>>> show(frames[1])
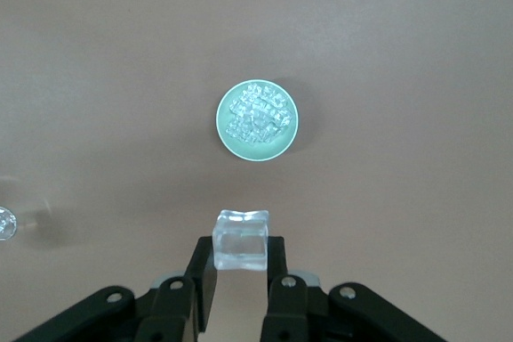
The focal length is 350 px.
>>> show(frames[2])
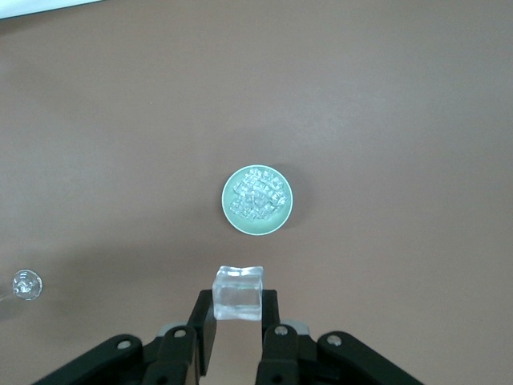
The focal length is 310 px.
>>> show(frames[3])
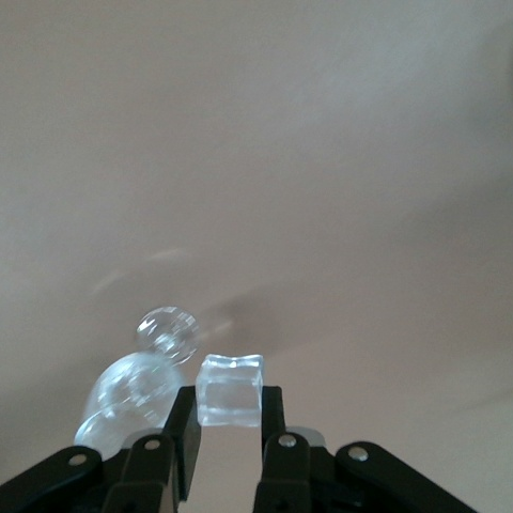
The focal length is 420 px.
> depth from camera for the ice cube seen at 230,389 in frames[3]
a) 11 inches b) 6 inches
b
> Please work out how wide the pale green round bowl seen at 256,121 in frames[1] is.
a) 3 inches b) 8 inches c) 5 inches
c
